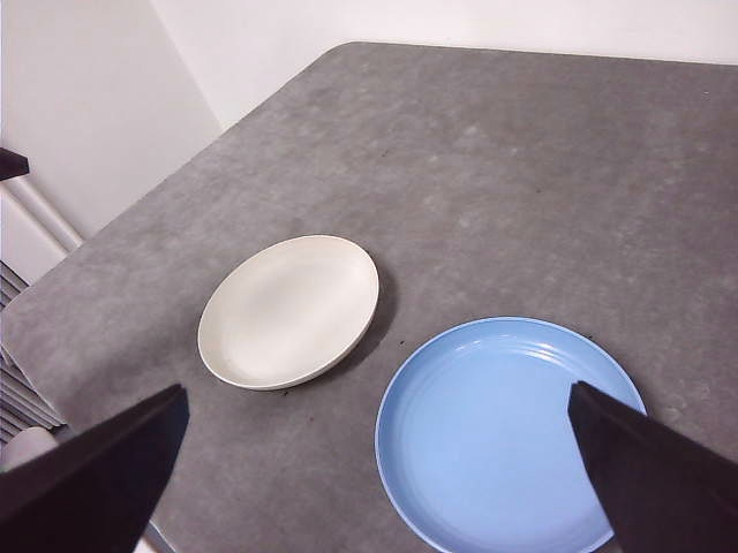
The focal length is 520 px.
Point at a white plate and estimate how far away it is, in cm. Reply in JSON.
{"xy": [293, 308], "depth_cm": 56.9}
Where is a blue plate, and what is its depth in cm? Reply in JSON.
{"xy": [482, 472], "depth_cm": 39.6}
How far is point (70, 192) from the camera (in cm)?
129.7
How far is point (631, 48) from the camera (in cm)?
71.1
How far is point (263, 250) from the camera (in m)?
0.66
